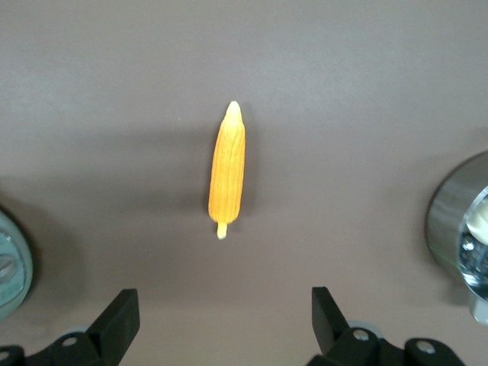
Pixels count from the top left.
- the corn est. width: 46 mm
- est. length of the corn: 212 mm
- the corn camera range: 424 mm
